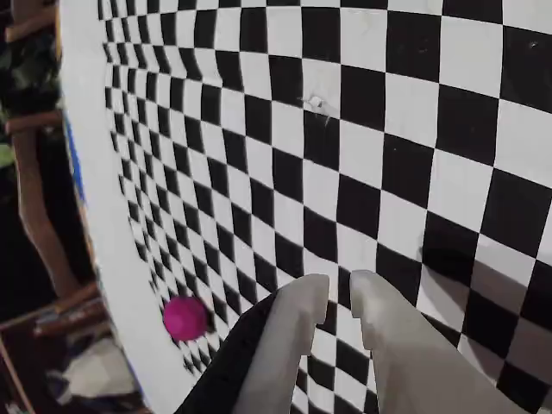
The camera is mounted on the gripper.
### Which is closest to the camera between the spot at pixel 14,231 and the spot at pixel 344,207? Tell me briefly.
That's the spot at pixel 344,207.

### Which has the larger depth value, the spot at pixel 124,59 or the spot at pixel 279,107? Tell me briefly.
The spot at pixel 124,59, it's more distant.

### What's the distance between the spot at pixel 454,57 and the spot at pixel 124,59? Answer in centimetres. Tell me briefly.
Just about 26.9 centimeters.

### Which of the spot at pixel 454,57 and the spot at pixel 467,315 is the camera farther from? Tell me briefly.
The spot at pixel 467,315.

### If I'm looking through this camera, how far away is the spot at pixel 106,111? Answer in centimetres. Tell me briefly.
Maybe 37.5 centimeters.

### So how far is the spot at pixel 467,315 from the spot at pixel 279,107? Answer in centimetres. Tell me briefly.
roughly 10.7 centimeters

